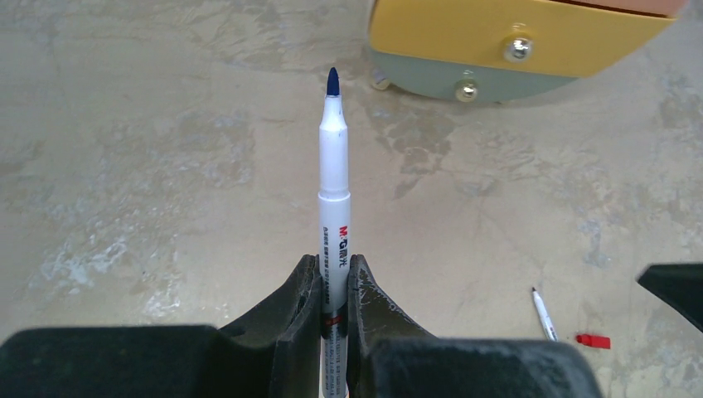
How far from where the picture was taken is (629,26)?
0.27 metres

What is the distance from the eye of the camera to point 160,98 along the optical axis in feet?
1.16

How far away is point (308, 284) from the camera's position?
0.351ft

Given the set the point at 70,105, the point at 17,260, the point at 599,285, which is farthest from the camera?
the point at 599,285

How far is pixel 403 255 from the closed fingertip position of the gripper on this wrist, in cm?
23.2

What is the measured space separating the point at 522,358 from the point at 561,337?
1.419ft

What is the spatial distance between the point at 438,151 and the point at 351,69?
5.25 inches

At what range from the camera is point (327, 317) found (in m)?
0.12

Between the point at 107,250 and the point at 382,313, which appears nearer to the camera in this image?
the point at 382,313

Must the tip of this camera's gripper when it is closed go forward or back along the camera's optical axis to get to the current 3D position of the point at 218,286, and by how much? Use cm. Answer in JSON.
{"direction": "forward", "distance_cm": 18.3}

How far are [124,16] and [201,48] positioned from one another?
0.264 feet

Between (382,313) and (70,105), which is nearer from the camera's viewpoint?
(382,313)

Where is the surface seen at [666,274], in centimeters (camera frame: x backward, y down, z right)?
(-25.0, 5.1, 21.9)

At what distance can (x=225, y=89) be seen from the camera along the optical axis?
0.37 metres

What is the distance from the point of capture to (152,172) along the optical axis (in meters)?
0.34

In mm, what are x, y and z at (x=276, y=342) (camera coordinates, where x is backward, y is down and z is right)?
(-62, 24, -14)

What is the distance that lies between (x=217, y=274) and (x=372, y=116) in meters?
0.23

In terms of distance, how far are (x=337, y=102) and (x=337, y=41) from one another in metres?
0.35

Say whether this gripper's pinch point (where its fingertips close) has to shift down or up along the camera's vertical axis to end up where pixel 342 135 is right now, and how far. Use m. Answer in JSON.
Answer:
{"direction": "up", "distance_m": 0.042}

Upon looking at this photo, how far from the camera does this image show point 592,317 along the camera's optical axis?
0.40m

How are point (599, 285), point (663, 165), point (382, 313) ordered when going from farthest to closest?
1. point (663, 165)
2. point (599, 285)
3. point (382, 313)

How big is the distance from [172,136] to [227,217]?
0.10m

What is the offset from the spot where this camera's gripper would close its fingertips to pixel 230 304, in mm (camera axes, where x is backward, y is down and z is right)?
(-183, 71, -110)

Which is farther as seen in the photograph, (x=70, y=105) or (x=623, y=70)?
(x=623, y=70)

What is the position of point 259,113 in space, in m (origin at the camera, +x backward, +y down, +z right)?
(-0.369, -0.093, -0.101)

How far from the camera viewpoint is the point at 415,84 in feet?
1.19

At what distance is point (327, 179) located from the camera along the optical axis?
101 millimetres
